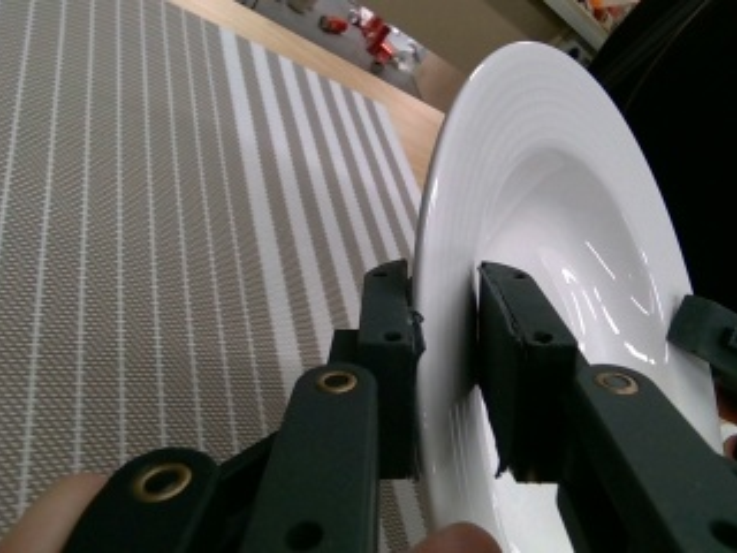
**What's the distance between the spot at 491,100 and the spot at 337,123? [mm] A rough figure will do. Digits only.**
259

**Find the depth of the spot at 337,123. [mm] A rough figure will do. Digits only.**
365

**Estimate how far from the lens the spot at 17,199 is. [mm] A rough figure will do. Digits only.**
191

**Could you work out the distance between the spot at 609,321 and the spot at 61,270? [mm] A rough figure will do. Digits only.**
206

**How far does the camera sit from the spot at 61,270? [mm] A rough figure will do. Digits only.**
186

